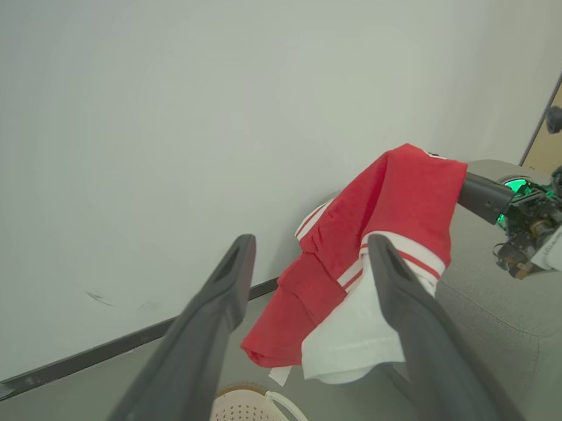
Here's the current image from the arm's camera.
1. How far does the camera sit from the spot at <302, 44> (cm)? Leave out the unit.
53.6
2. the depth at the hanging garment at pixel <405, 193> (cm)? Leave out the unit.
19.0
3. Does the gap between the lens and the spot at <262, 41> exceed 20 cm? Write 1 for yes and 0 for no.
1
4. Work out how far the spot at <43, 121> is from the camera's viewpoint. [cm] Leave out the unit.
40.6
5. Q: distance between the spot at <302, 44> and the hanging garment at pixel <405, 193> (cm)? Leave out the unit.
46.3
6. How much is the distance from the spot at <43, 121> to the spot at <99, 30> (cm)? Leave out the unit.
14.2
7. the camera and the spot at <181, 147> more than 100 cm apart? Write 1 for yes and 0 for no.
0
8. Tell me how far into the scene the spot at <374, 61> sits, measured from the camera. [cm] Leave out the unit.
63.8
